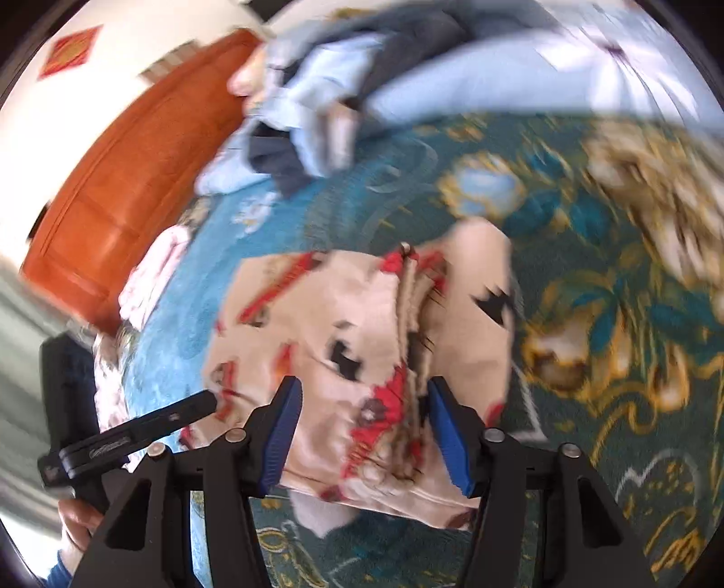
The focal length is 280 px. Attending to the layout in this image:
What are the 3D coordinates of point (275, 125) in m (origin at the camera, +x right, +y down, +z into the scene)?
(-0.126, -0.275, 0.332)

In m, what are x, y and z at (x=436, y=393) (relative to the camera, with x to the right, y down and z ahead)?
(0.029, 0.032, 0.100)

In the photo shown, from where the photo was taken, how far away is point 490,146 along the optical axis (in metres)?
0.205

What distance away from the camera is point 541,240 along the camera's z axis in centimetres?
14.0

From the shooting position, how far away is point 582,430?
0.280ft

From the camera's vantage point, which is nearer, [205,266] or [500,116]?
[500,116]

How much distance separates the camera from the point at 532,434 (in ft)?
0.325

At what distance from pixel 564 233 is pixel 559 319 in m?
0.059

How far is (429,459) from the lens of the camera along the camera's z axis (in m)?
0.101

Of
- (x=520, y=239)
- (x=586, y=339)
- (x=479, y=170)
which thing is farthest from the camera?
(x=479, y=170)

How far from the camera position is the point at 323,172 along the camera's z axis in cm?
28.6

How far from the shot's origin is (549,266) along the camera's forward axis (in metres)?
0.131

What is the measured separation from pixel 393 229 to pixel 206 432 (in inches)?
8.89

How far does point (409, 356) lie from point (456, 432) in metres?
0.047

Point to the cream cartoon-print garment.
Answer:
(362, 344)

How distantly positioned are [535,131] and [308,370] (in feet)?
0.928

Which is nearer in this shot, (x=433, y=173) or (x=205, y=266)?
(x=433, y=173)

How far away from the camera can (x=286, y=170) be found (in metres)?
0.332
